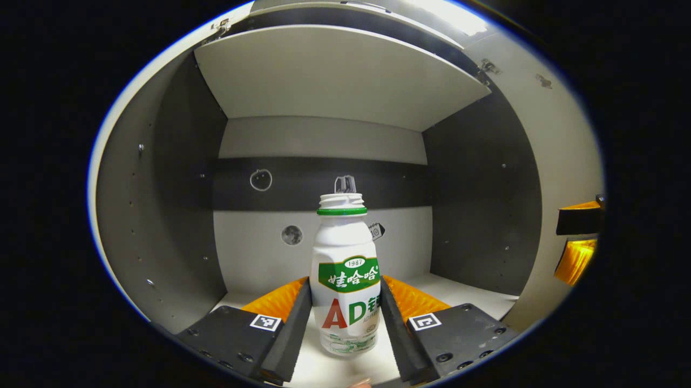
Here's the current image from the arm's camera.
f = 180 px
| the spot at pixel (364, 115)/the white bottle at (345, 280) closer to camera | the white bottle at (345, 280) |
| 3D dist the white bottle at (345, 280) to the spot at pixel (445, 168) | 368 mm |
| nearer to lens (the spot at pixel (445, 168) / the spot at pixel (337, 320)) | the spot at pixel (337, 320) |
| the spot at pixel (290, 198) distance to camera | 295 mm |
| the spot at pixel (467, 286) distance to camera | 252 mm |
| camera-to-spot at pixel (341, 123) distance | 335 mm |
